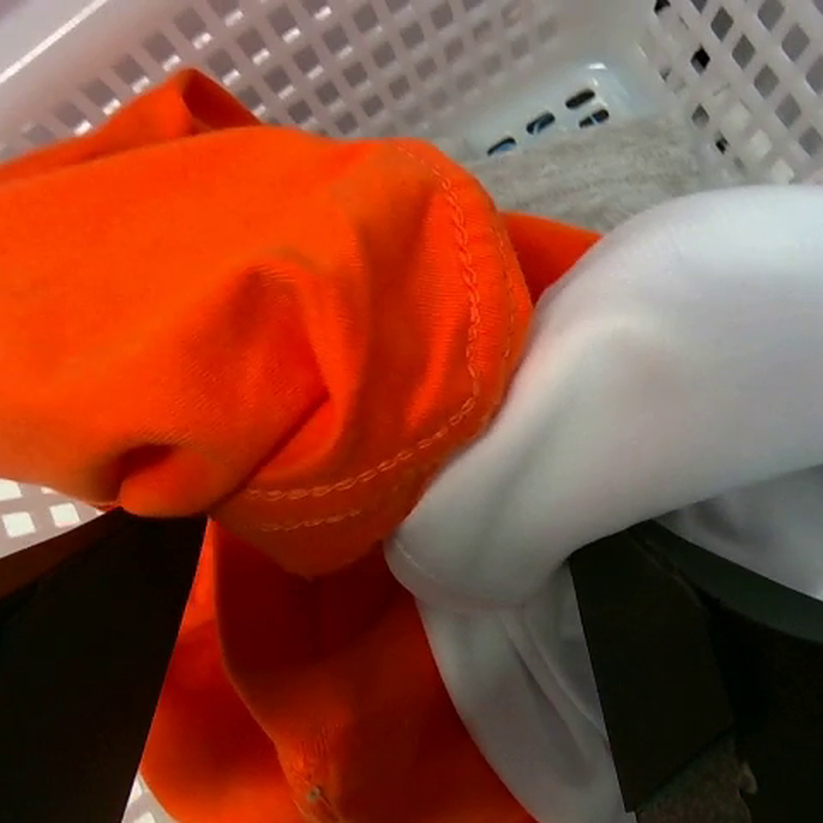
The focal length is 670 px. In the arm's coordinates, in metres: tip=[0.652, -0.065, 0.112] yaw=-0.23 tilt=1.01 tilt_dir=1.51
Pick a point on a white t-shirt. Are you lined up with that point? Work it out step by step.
White t-shirt: pixel (719, 343)
Spot straight below the gripper: (383, 496)
Error right in the image ≈ 0.062 m
Error up in the image ≈ 0.022 m
Image right, in the arm's axes = (cos(yaw), sin(yaw)) = (cos(-0.23), sin(-0.23)) = (0.974, -0.228)
Image up, in the arm's axes = (-sin(yaw), cos(yaw)) = (0.228, 0.974)
Move = error right · image right + error up · image up = 0.062 · (0.974, -0.228) + 0.022 · (0.228, 0.974) = (0.065, 0.007) m
Goal = tip + move = (0.652, -0.065) + (0.065, 0.007) = (0.717, -0.058) m
Distance to move = √(0.065² + 0.007²) = 0.065 m
Lined up (within 0.02 m)? 0.065 ≥ 0.02, so no
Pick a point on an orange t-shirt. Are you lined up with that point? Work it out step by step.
Orange t-shirt: pixel (206, 309)
Spot straight below the gripper: (383, 496)
Error right in the image ≈ -0.003 m
Error up in the image ≈ 0.024 m
Image right, in the arm's axes = (cos(yaw), sin(yaw)) = (cos(-0.23), sin(-0.23)) = (0.974, -0.228)
Image up, in the arm's axes = (-sin(yaw), cos(yaw)) = (0.228, 0.974)
Move = error right · image right + error up · image up = -0.003 · (0.974, -0.228) + 0.024 · (0.228, 0.974) = (0.003, 0.024) m
Goal = tip + move = (0.652, -0.065) + (0.003, 0.024) = (0.655, -0.041) m
Distance to move = √(0.003² + 0.024²) = 0.024 m
Lined up (within 0.02 m)? 0.024 ≥ 0.02, so no
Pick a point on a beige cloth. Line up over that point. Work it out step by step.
Beige cloth: pixel (600, 163)
Spot straight below the gripper: (383, 496)
Error right in the image ≈ 0.050 m
Error up in the image ≈ 0.109 m
Image right, in the arm's axes = (cos(yaw), sin(yaw)) = (cos(-0.23), sin(-0.23)) = (0.974, -0.228)
Image up, in the arm's axes = (-sin(yaw), cos(yaw)) = (0.228, 0.974)
Move = error right · image right + error up · image up = 0.050 · (0.974, -0.228) + 0.109 · (0.228, 0.974) = (0.074, 0.095) m
Goal = tip + move = (0.652, -0.065) + (0.074, 0.095) = (0.726, 0.030) m
Distance to move = √(0.074² + 0.095²) = 0.120 m
Lined up before the move (within 0.02 m)? 0.120 ≥ 0.02, so no
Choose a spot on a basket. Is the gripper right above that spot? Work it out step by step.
Basket: pixel (378, 67)
Spot straight below the gripper: (383, 496)
Error right in the image ≈ -0.016 m
Error up in the image ≈ 0.129 m
Image right, in the arm's axes = (cos(yaw), sin(yaw)) = (cos(-0.23), sin(-0.23)) = (0.974, -0.228)
Image up, in the arm's axes = (-sin(yaw), cos(yaw)) = (0.228, 0.974)
Move = error right · image right + error up · image up = -0.016 · (0.974, -0.228) + 0.129 · (0.228, 0.974) = (0.014, 0.129) m
Goal = tip + move = (0.652, -0.065) + (0.014, 0.129) = (0.666, 0.064) m
Distance to move = √(0.014² + 0.129²) = 0.130 m
Lined up (within 0.02 m)? 0.130 ≥ 0.02, so no
